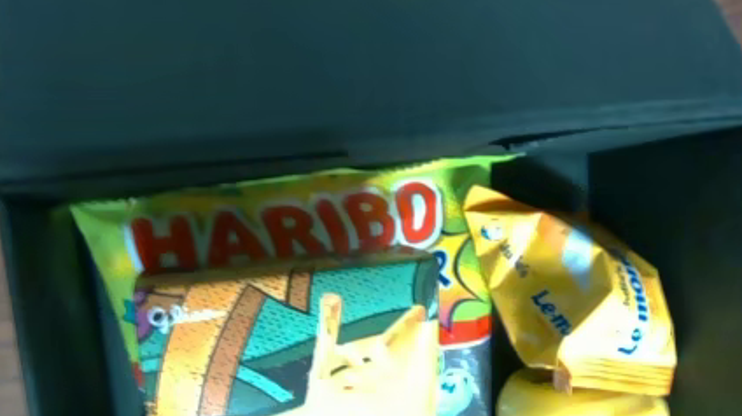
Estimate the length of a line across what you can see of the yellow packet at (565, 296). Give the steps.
Real size ~ 4.8 cm
Opposite edges: (540, 365), (592, 228)
Size in the image = sqrt((592 - 540)**2 + (365 - 228)**2) = 147 px
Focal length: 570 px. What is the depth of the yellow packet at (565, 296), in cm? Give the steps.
Distance = focal length * real size / size in the image = 570 * 4.8 / 147 = 18.6 cm
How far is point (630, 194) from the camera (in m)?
0.207
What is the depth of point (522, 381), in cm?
19.7
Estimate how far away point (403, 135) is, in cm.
13.2
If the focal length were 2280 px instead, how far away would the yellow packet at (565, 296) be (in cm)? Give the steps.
Distance = focal length * real size / size in the image = 2280 * 4.8 / 147 = 74.4 cm
